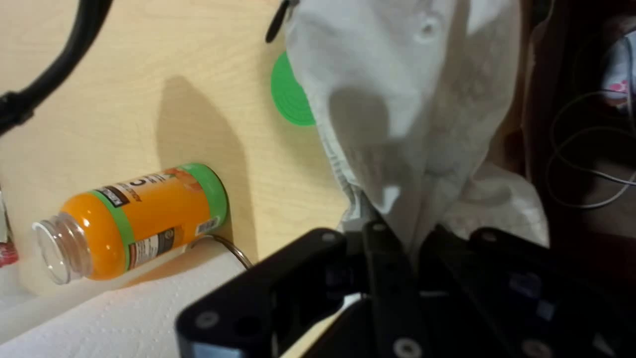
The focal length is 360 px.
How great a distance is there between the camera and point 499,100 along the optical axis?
0.428 ft

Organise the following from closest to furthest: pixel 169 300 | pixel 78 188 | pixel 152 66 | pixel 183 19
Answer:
pixel 169 300
pixel 183 19
pixel 152 66
pixel 78 188

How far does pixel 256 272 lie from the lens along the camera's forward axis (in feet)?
0.341

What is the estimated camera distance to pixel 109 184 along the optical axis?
60.8 cm

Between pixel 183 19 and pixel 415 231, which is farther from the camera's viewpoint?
pixel 183 19

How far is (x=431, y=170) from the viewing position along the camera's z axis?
0.434 feet

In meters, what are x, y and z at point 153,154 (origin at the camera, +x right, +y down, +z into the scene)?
(-0.233, -0.036, 0.511)

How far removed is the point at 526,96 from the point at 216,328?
0.254 metres

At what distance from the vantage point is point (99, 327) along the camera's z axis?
32.6 centimetres

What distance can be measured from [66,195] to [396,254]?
80.2cm

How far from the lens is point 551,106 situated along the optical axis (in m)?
0.246

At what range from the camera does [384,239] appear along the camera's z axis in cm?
12.2

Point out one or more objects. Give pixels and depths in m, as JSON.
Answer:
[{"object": "cap", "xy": [291, 97], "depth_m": 0.330}]

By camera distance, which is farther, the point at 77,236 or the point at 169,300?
the point at 169,300

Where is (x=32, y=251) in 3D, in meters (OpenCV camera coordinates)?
(-0.739, 0.185, 0.937)

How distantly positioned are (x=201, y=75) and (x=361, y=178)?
34.7 centimetres

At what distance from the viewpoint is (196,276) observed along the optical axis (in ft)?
1.343

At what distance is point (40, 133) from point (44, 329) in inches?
21.32
